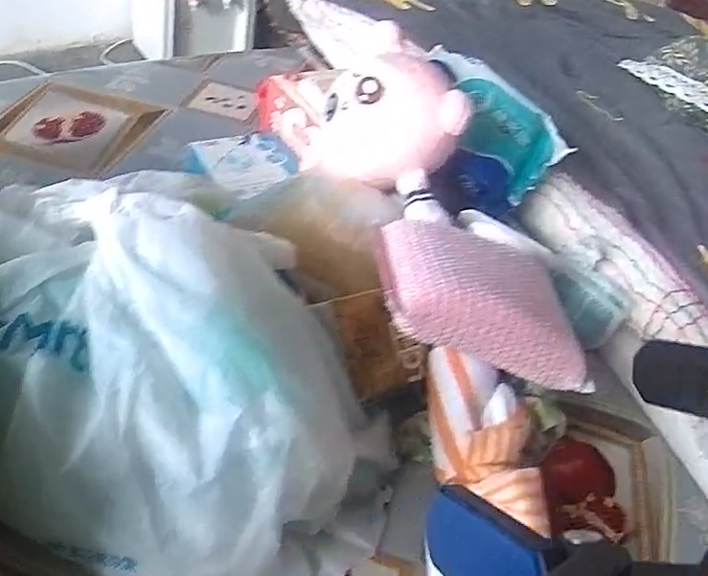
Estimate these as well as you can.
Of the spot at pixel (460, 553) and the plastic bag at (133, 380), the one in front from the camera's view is the spot at pixel (460, 553).
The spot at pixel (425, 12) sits 28.2 inches from the camera.
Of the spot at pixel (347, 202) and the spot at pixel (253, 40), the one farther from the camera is the spot at pixel (253, 40).
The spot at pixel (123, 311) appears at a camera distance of 10.5 inches.
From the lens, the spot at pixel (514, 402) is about 13.2 inches away.
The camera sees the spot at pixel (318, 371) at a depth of 11.2 inches.
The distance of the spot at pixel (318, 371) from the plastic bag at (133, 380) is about 3.0 inches.
